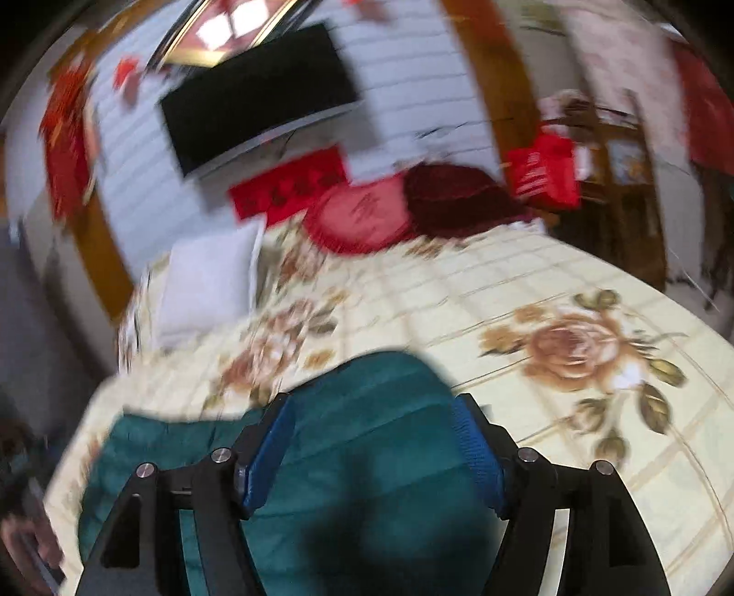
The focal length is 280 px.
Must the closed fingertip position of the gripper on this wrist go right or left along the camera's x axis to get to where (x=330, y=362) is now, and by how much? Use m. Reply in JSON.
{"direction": "left", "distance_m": 0.058}

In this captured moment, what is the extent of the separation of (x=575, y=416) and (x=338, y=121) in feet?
3.702

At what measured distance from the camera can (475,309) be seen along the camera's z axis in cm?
41.6

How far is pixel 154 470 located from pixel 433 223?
97.5cm

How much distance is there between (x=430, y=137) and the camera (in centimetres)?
92.9

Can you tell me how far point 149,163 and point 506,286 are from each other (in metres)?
1.378

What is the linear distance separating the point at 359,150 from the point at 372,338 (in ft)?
2.790

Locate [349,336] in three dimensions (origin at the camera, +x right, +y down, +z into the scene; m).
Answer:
(-0.032, 0.020, 0.470)

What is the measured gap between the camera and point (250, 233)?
2.701ft

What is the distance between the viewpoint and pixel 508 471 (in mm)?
66

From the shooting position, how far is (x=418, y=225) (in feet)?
3.016

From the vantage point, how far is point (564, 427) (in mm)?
202

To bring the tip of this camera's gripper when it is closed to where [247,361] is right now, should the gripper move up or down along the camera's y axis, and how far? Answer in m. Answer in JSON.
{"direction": "down", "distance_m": 0.035}

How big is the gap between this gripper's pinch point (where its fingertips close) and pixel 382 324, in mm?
343

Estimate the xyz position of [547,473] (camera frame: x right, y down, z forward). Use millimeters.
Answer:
(51, 42, 60)

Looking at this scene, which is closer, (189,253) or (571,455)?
(571,455)

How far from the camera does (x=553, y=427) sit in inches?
8.21

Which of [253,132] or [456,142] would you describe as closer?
[253,132]

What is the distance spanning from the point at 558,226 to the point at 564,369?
81.7cm

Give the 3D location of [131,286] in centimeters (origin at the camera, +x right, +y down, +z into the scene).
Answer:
(-114.9, -18.3, 100.8)

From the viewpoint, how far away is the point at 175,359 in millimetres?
639

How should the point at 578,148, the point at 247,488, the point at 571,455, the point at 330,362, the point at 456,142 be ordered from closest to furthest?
the point at 247,488
the point at 571,455
the point at 330,362
the point at 578,148
the point at 456,142

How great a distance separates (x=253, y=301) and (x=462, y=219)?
0.734m

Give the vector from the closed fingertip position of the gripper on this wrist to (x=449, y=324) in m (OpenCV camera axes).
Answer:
(0.118, -0.037, 0.277)

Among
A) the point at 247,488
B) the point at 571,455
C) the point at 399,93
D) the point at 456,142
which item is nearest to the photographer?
the point at 247,488

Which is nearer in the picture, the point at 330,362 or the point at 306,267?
the point at 330,362

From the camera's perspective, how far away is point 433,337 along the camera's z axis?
0.389m
